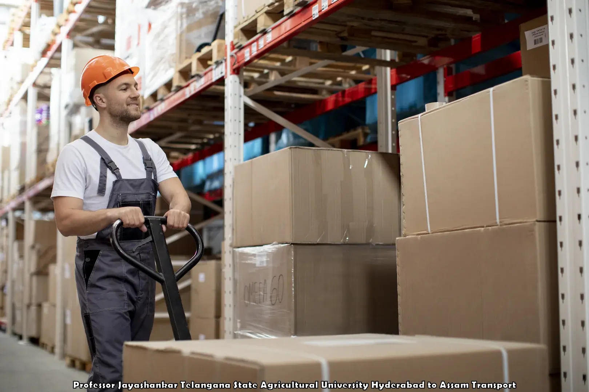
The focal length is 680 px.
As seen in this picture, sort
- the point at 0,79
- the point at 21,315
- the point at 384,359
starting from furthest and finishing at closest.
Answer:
the point at 0,79
the point at 21,315
the point at 384,359

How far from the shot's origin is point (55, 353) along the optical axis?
8.84 metres

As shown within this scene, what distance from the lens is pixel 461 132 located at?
2.61m

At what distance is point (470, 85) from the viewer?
4.50m

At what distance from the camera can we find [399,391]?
156 centimetres

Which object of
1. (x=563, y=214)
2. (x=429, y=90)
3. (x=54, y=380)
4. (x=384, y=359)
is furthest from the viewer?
(x=54, y=380)

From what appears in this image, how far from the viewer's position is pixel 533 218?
7.44 ft

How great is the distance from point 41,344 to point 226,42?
7266mm

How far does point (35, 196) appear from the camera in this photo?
10.6 metres

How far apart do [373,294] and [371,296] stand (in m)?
0.02

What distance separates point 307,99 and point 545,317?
12.5ft

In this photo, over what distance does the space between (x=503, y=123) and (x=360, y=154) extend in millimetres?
1304

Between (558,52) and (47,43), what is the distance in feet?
29.0

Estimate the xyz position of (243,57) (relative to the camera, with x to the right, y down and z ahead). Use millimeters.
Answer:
(-330, -893, 4391)

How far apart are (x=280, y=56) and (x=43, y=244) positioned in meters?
6.61

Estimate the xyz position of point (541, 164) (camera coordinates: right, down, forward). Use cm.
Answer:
(83, -11, 227)

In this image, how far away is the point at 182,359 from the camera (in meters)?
1.64

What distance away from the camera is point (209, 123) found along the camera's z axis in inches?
268

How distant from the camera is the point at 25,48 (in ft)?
41.5

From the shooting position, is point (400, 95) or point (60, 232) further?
point (400, 95)

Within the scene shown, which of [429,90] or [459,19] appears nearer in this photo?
[459,19]

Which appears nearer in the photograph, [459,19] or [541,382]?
[541,382]

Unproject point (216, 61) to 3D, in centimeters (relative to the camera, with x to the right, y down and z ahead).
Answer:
(-54, -93, 472)
